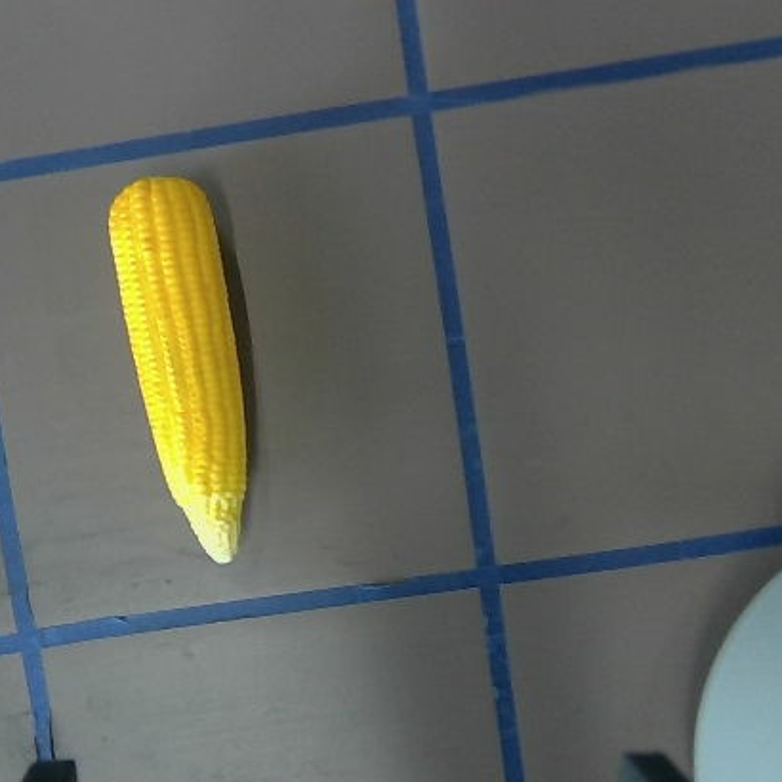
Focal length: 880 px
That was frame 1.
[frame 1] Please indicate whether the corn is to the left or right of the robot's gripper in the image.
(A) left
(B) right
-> (A)
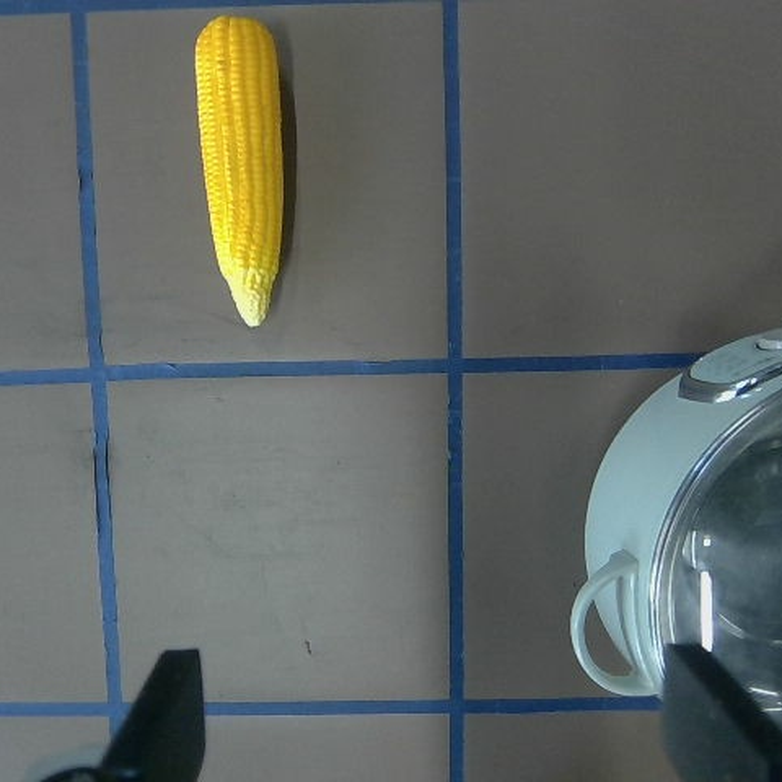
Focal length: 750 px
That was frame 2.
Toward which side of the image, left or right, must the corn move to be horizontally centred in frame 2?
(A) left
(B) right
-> (B)
